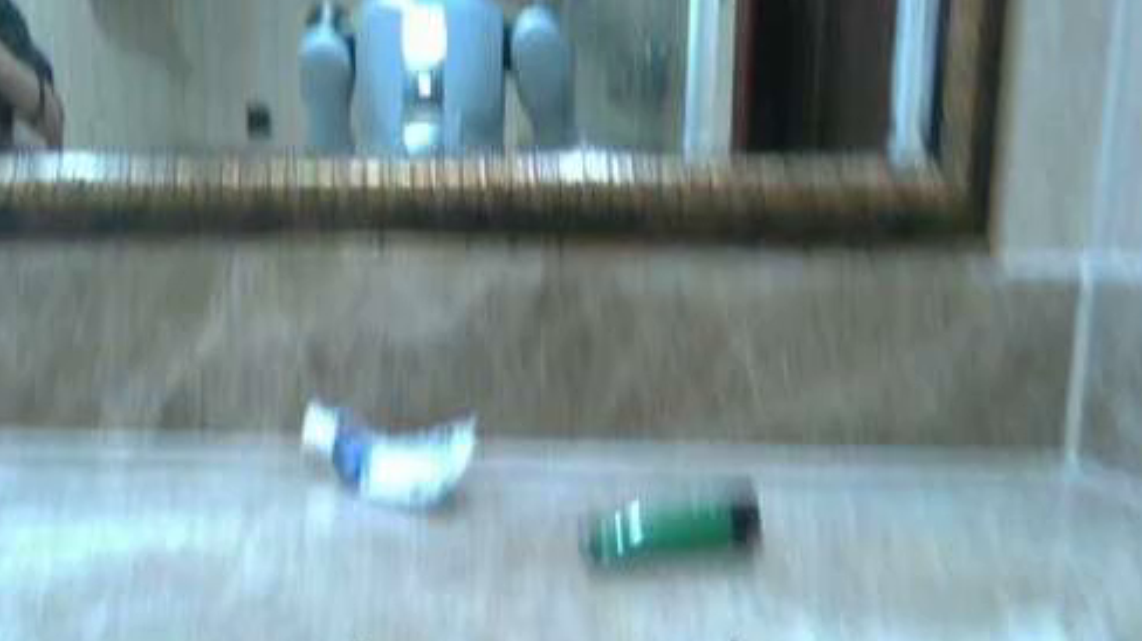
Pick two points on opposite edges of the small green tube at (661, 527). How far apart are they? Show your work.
Physical span ≈ 10.4 cm
Edge pixels: (584, 538), (758, 515)
Span in the image = √((758 - 584)² + (538 - 515)²) = 176 px
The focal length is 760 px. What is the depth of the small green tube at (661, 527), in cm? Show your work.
Depth = focal length × physical span / span in the image = 760 × 10.4 / 176 = 44.9 cm
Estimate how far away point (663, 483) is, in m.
0.56
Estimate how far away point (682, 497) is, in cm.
53.1
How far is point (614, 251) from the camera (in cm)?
61.7
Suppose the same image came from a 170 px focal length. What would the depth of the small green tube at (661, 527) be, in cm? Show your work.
Depth = focal length × physical span / span in the image = 170 × 10.4 / 176 = 10.0 cm
